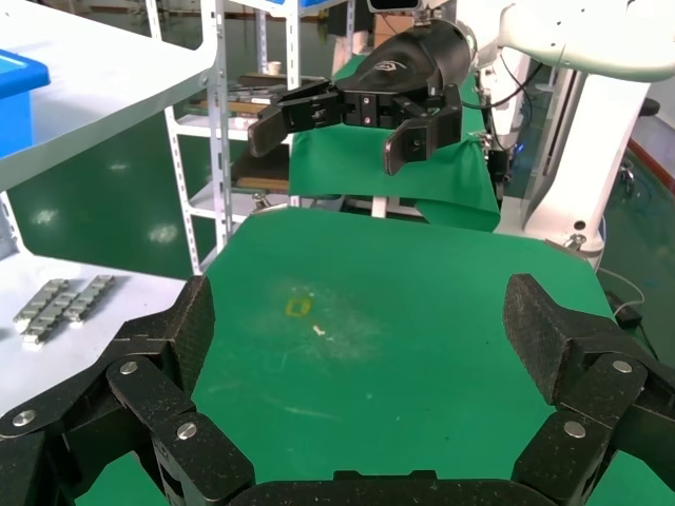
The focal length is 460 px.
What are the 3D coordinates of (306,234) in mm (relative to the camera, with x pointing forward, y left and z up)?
(775, 53, 31)

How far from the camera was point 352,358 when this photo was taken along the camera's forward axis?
0.551 m

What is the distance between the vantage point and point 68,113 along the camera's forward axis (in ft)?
1.336

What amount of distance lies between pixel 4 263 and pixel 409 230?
0.786m

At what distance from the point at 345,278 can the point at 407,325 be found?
12.4cm

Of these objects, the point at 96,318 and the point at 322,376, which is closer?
the point at 322,376

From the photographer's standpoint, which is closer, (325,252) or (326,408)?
(326,408)

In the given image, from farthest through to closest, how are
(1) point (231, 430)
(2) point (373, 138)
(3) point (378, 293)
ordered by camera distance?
1. (2) point (373, 138)
2. (3) point (378, 293)
3. (1) point (231, 430)

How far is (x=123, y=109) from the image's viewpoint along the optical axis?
0.436 meters

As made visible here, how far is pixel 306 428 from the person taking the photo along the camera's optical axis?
0.469m

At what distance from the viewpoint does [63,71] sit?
1.698ft

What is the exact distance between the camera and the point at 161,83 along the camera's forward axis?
0.511 metres

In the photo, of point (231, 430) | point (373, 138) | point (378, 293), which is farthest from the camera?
point (373, 138)

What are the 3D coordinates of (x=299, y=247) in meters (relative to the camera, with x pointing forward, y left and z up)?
(0.745, 0.063, 0.009)

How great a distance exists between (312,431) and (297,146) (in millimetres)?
1059

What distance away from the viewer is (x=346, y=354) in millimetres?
557

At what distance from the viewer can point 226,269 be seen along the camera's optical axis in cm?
68.0

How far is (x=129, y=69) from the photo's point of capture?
0.537 meters

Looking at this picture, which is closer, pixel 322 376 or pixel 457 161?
pixel 322 376

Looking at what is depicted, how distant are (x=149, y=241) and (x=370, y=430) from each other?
2.128 m

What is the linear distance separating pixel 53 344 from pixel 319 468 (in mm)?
511

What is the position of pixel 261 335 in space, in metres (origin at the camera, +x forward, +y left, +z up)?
(0.575, 0.096, -0.104)

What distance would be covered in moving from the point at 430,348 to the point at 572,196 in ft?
4.619
